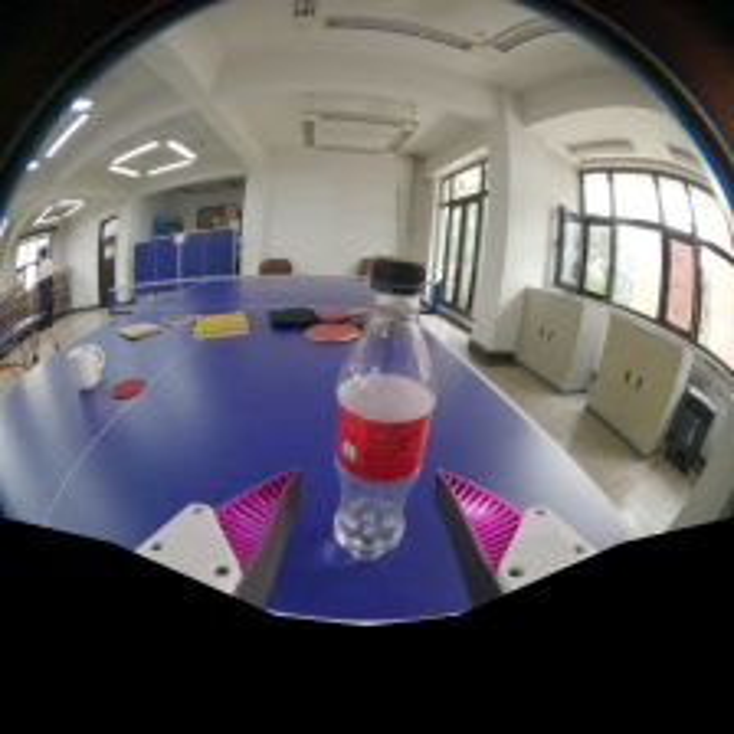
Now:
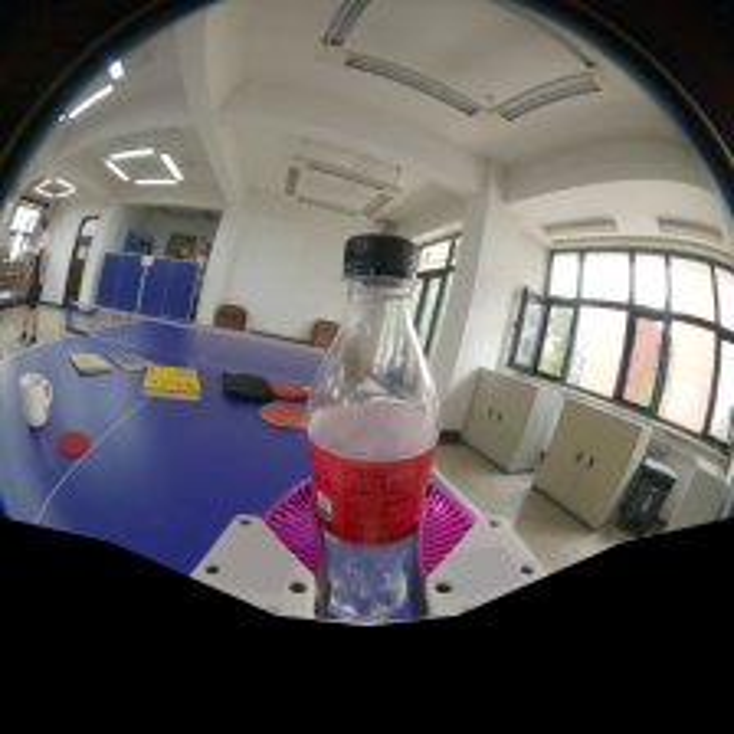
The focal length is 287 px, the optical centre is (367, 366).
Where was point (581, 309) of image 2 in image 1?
[618, 228]
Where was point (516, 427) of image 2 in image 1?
[566, 346]
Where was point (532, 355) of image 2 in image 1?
[577, 273]
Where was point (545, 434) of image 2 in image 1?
[595, 353]
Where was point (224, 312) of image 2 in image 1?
[268, 267]
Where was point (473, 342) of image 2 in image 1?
[517, 262]
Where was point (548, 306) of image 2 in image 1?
[586, 224]
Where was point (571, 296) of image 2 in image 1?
[607, 215]
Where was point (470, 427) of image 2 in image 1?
[522, 347]
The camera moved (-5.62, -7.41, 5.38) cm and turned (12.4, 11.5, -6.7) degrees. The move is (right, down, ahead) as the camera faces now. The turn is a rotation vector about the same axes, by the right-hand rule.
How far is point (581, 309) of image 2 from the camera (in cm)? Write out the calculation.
Same point in image 1: (618, 228)
Lens distortion: too large to triangulate
Estimated depth ≈ 300.9 cm
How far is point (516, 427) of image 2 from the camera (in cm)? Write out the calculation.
Same point in image 1: (566, 346)
Lens distortion: too large to triangulate
Estimated depth ≈ 251.7 cm
